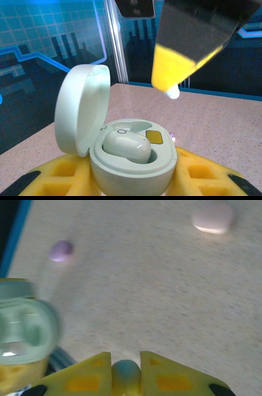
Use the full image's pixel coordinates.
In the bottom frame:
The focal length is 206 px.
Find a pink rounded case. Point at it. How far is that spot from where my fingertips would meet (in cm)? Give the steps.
Where the fingertips would meet: pixel (126, 362), depth ≈ 9.3 cm
Pink rounded case: pixel (212, 217), depth ≈ 29.9 cm
Forward = object depth - fingertip depth = 29.9 - 9.3 = 20.6 cm
Right of the fingertips ≈ 12.9 cm
Down from the fingertips ≈ -13.6 cm
Distance = √(forward² + right² + down²) = √(20.6² + 12.9² + (-13.6)²) = 27.9 cm
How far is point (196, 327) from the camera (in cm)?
31.5
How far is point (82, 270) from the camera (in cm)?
46.9
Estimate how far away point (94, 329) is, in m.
0.427
